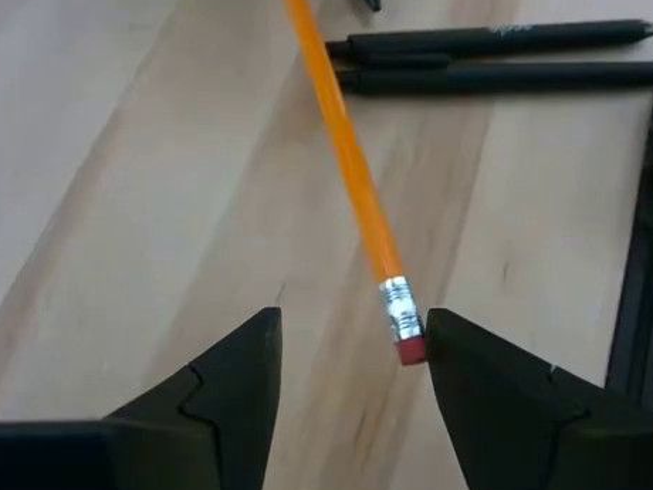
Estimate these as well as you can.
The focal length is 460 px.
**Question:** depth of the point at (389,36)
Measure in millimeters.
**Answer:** 169 millimeters

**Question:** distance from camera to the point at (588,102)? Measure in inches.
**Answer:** 7.5 inches

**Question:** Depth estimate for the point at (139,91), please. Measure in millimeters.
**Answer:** 151 millimeters

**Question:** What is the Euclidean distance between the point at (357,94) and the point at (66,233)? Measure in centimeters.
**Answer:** 10.9 centimeters

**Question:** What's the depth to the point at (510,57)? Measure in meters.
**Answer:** 0.186 meters

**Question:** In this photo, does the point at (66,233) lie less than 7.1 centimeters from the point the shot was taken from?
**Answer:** no

